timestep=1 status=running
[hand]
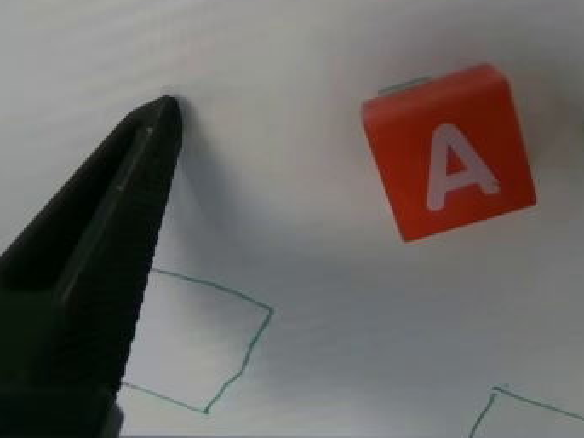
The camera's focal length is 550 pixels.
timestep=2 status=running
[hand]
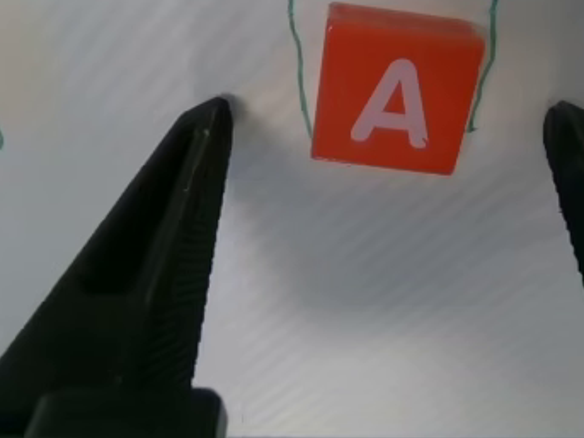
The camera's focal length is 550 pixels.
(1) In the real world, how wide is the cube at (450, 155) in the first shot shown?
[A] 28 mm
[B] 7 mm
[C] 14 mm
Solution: A
